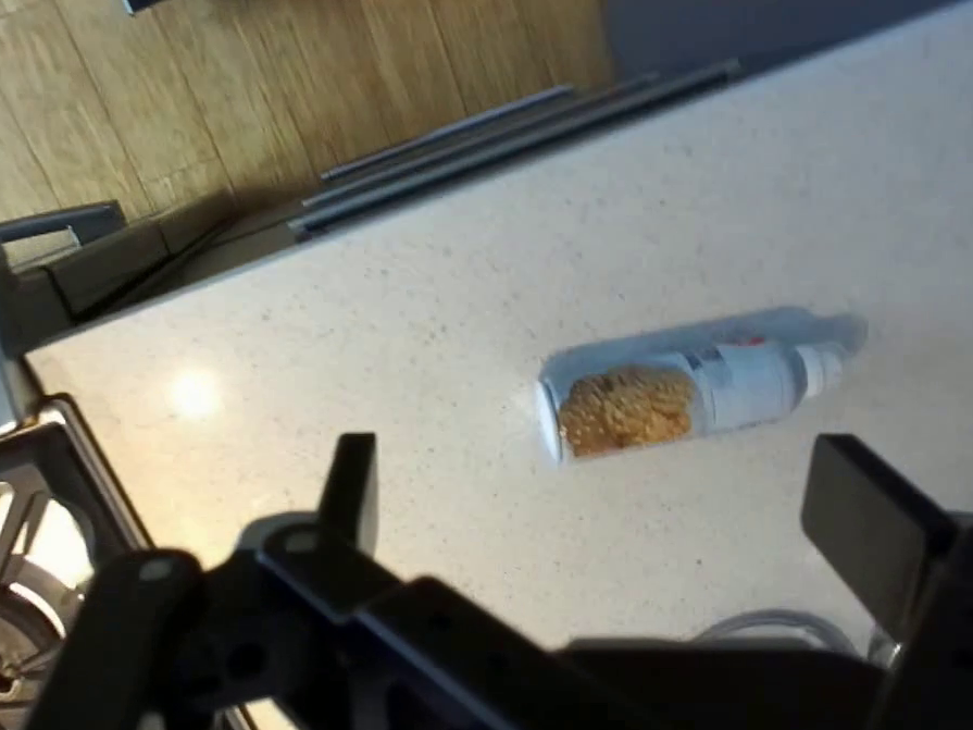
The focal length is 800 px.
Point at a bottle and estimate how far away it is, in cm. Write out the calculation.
Location: (673, 395)
Endpoints: (542, 415), (840, 374)
Size in pixels = √((840 - 542)² + (415 - 374)²) = 301 px
Physical size ≈ 19.4 cm
Depth = focal length · physical size / size in pixels = 800 · 19.4 / 301 = 51.6 cm
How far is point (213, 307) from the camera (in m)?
0.494
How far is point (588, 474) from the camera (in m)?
0.549
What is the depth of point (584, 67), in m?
1.431
